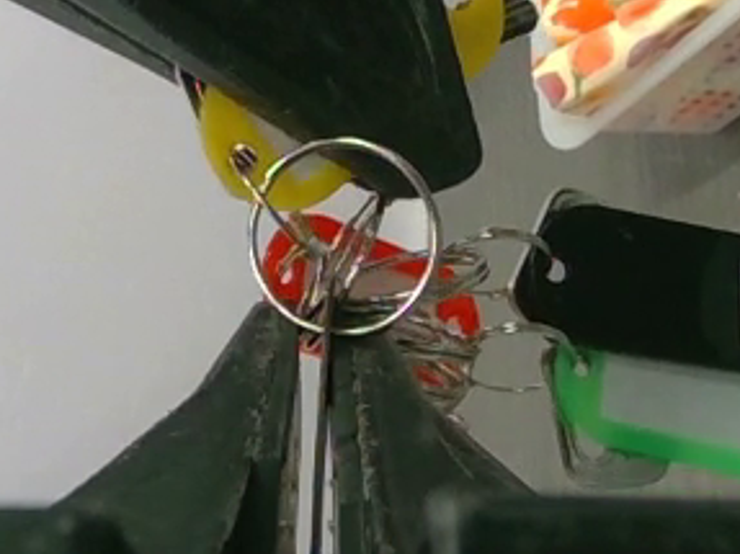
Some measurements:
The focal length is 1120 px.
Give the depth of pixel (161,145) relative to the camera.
38.0 inches
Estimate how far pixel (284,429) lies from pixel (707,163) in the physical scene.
25.4 inches
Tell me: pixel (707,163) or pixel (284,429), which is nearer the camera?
Pixel (284,429)
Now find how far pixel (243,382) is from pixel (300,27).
2.0 inches
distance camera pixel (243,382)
4.2 inches
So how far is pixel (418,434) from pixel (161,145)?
35.4 inches
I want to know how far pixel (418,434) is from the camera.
3.7 inches
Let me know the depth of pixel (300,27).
5.3 inches
